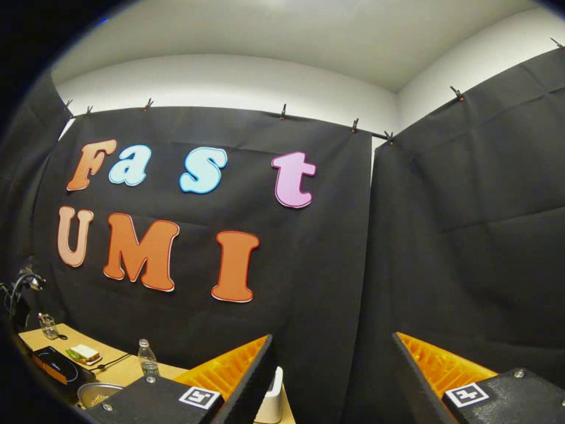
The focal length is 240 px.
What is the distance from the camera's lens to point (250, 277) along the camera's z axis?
88.0 cm

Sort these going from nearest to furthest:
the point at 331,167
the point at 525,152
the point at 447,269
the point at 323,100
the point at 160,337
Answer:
the point at 525,152 < the point at 447,269 < the point at 160,337 < the point at 331,167 < the point at 323,100

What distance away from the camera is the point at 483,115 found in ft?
1.66

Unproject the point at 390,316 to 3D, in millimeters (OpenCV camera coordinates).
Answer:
(394, 446, 738)

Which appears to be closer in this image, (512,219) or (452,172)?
(512,219)

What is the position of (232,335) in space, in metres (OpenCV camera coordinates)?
(-0.222, 0.535, 0.800)

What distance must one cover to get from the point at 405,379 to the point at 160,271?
0.96 metres

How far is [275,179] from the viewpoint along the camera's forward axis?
0.99 m

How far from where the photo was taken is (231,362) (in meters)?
0.10

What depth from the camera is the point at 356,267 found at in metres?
0.91

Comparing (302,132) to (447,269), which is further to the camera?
(302,132)

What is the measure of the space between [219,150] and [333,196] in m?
0.56

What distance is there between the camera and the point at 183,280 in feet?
2.77

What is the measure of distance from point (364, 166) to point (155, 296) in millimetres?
1128

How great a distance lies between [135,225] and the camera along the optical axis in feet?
2.89

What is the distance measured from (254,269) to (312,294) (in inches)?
9.98

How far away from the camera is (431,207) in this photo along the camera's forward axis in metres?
0.70
